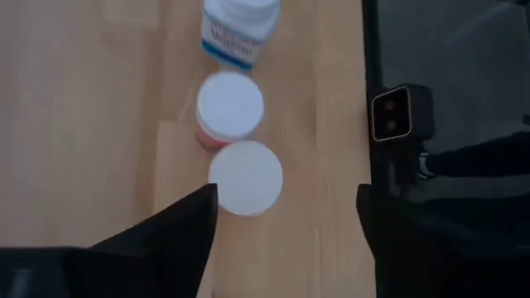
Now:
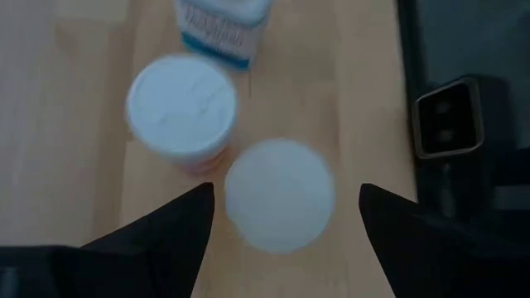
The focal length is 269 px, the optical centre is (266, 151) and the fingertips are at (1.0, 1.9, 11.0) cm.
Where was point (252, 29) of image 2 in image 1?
[260, 44]
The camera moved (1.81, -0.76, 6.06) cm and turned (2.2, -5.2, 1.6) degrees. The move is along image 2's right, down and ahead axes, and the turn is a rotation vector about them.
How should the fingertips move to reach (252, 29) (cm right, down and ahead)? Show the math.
In image 1: (260, 44)
Lens distortion: small
Without the rotation = (260, 44) rotated by (-2.2, 5.2, -1.6) degrees = (282, 56)
Disparity in x = 282 - 252 = 30 px
Pixels from centre = 282 - 266 = 16 px
Depth = (focal length * move right - pixels from centre * move ahead) / disparity = (269 * 1.81 - 16 * 6.06) / 30 = (486.89 - 96.96) / 30 = 389.93 / 30 = 13.0 cm
Right of the camera = (x - centre x) * depth / focal length = (252 - 266) * 13.0 / 269 = -0.7 cm
Down from the camera = (y - centre y) * depth / focal length = (29 - 151) * 13.0 / 269 = -5.9 cm
Offset = (right, down, depth) - fingertips = (-0.7, -5.9, 13.0) - (1.0, 1.9, 11.0) = (-1.7, -7.8, 2.0) cm
Between the fingers? no
